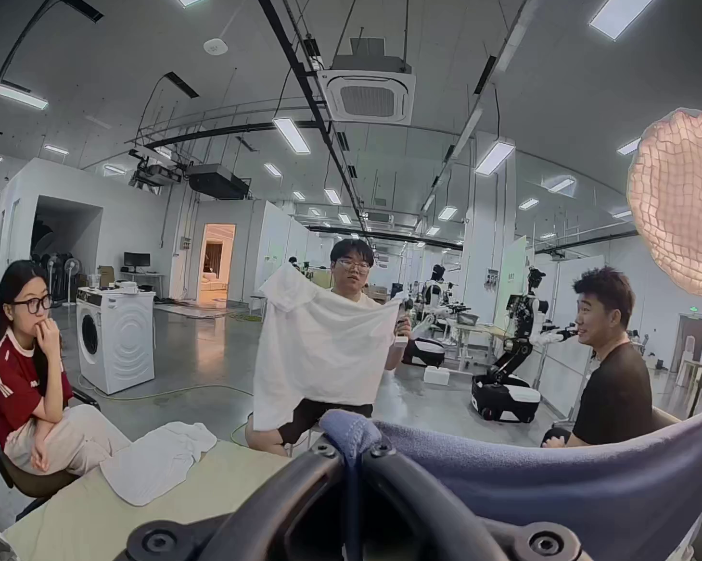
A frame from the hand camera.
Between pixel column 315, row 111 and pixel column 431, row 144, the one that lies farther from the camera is pixel column 431, row 144.
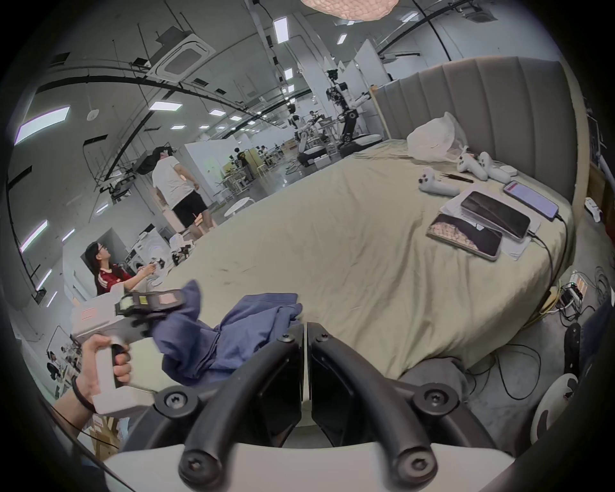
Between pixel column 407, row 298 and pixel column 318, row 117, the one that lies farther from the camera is pixel column 318, row 117.
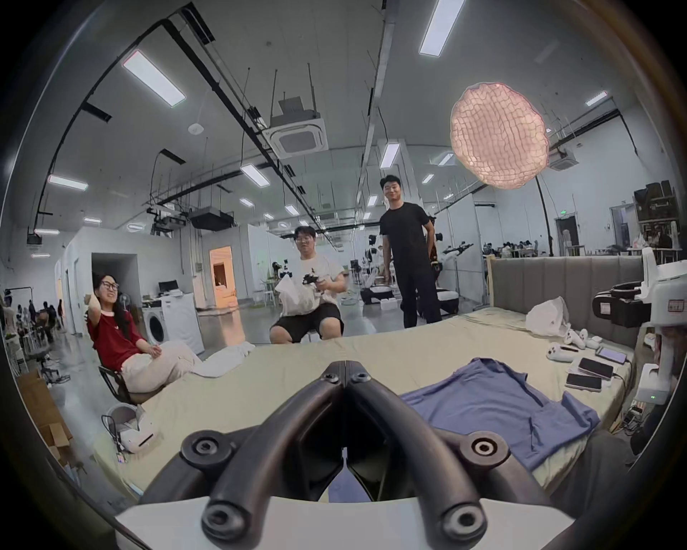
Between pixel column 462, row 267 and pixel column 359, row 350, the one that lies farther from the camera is pixel column 462, row 267.
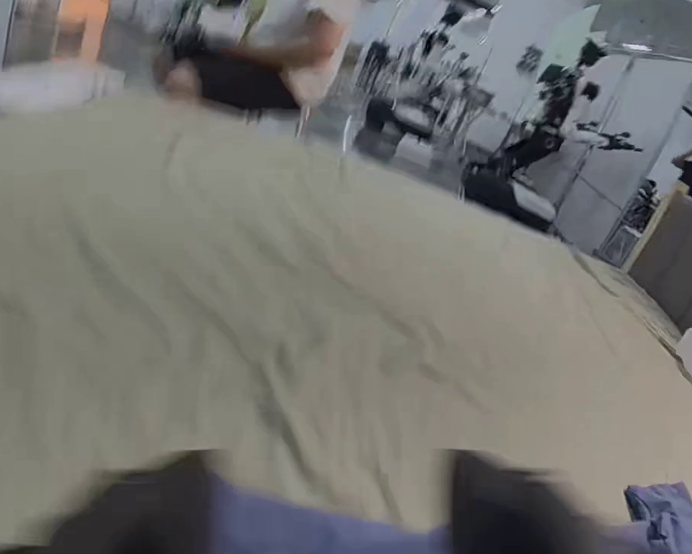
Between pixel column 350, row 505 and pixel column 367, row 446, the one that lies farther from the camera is pixel column 367, row 446.
